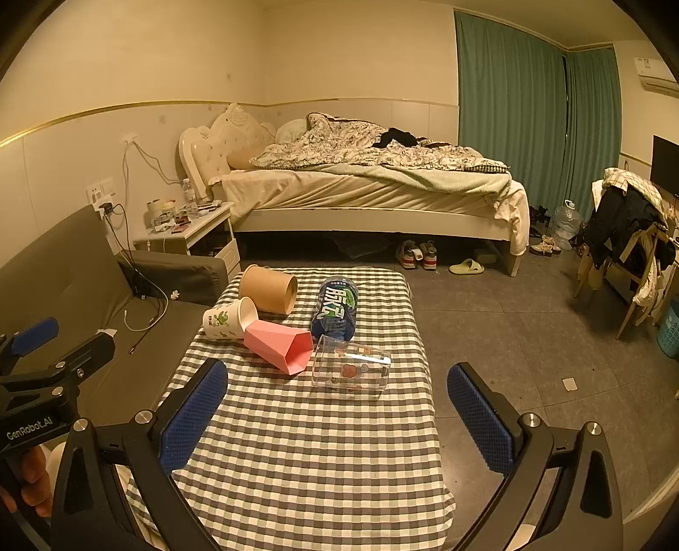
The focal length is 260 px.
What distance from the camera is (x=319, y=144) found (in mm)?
1635

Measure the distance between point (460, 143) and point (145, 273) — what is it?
9.782ft

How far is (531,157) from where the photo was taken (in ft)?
7.534

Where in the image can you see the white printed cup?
[230,318]

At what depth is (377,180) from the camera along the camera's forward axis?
52.56 inches

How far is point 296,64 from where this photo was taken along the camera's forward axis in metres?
2.131

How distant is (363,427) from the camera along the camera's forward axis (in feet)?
0.948

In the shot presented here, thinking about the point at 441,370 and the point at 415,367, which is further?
the point at 441,370

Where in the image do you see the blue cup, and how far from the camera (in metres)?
(336, 309), 0.392 metres

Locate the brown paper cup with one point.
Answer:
(268,288)

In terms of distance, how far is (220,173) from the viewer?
5.147 feet

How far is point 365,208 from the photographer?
140.4 centimetres

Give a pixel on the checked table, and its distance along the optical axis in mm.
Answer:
(305, 448), 265 mm

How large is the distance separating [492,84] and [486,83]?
76mm

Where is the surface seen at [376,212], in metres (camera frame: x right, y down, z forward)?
(0.203, -0.345, 1.406)

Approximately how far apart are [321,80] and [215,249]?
2.138 meters

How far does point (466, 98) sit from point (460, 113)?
0.205 meters

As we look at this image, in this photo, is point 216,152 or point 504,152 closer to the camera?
point 216,152

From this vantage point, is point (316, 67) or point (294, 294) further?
point (316, 67)

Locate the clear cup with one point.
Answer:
(351,366)

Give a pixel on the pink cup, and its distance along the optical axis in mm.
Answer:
[279,345], 340 mm

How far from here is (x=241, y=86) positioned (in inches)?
73.06

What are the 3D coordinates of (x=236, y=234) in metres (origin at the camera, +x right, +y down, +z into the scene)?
(-0.677, -0.277, 1.639)
